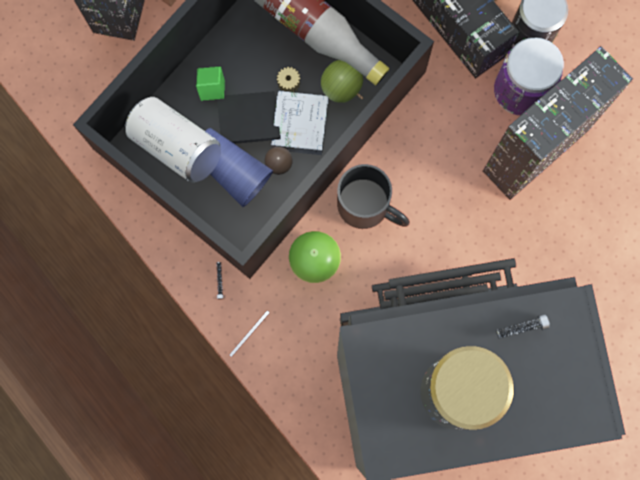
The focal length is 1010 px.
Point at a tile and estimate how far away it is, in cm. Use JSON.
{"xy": [248, 117], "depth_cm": 144.1}
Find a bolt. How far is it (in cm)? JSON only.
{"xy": [524, 327], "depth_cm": 100.6}
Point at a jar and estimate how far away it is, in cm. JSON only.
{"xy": [527, 74], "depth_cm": 136.3}
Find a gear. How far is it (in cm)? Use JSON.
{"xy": [288, 80], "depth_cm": 147.7}
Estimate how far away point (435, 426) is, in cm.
100.1
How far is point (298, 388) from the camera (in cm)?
139.5
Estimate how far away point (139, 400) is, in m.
2.056
